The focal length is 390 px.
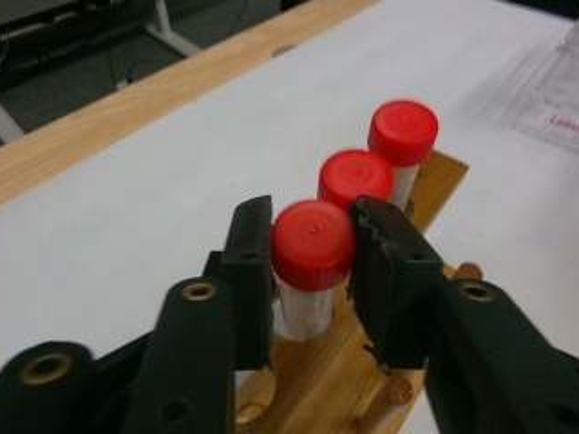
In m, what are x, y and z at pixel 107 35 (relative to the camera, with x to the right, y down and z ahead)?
(-0.817, -0.816, 1.728)

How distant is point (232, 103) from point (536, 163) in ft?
0.833

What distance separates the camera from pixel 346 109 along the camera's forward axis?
0.351 meters

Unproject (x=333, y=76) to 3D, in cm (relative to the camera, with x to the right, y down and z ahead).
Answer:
(4.3, -13.7, 38.5)

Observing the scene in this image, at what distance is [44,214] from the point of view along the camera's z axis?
0.874 ft

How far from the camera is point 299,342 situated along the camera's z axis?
0.124 metres

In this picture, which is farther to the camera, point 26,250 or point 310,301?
point 26,250

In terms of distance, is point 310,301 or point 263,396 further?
point 263,396

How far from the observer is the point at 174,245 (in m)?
0.253

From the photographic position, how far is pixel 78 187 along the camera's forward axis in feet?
0.931

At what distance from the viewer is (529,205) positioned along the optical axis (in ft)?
0.922

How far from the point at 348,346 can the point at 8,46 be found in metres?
2.088

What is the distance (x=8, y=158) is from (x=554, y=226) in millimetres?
432

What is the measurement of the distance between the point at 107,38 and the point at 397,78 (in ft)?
5.678

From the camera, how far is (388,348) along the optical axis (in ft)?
0.246

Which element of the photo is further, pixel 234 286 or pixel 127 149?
pixel 127 149

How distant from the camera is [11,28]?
5.412ft

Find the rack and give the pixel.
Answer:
(337, 380)
